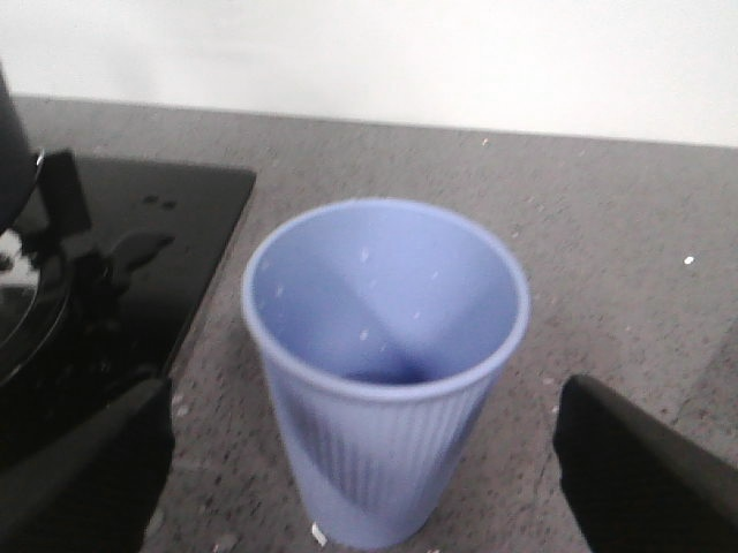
> Please work out how wide the pale blue ribbed cup is.
76mm.
> What's the z-distance of the pale blue ribbed cup from the camera?
220mm.
